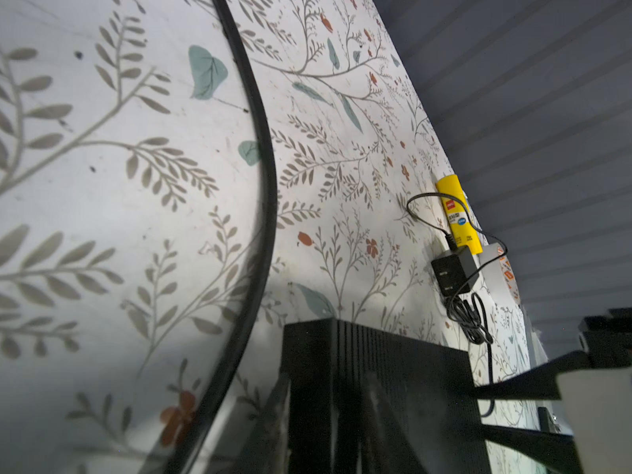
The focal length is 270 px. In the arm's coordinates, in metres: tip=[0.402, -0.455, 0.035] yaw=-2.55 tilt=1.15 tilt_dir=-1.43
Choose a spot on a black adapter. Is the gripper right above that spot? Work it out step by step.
Black adapter: at (453, 265)
Going straight down, the gripper lands at: (323, 391)
Gap right in the image ≈ 0.170 m
Gap up in the image ≈ 0.095 m
Image right, in the arm's axes = (cos(yaw), sin(yaw)) = (cos(-2.55), sin(-2.55)) = (-0.830, -0.558)
Image up, in the arm's axes = (-sin(yaw), cos(yaw)) = (0.558, -0.830)
Move = gap right * image right + gap up * image up = 0.170 * (-0.830, -0.558) + 0.095 * (0.558, -0.830) = (-0.088, -0.174) m
New position = tip + move = (0.402, -0.455) + (-0.088, -0.174) = (0.314, -0.629) m
Length of the move = sqrt((-0.088)^2 + (-0.174)^2) = 0.195 m
Lined up (within 0.02 m)? 0.195 >= 0.02, so no
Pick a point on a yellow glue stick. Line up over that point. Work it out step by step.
Yellow glue stick: at (448, 185)
Going straight down, the gripper lands at: (323, 391)
Gap right in the image ≈ 0.221 m
Gap up in the image ≈ 0.213 m
Image right, in the arm's axes = (cos(yaw), sin(yaw)) = (cos(-2.55), sin(-2.55)) = (-0.830, -0.558)
Image up, in the arm's axes = (-sin(yaw), cos(yaw)) = (0.558, -0.830)
Move = gap right * image right + gap up * image up = 0.221 * (-0.830, -0.558) + 0.213 * (0.558, -0.830) = (-0.065, -0.300) m
New position = tip + move = (0.402, -0.455) + (-0.065, -0.300) = (0.337, -0.755) m
Length of the move = sqrt((-0.065)^2 + (-0.300)^2) = 0.307 m
Lined up before the move (within 0.02 m)? 0.307 >= 0.02, so no
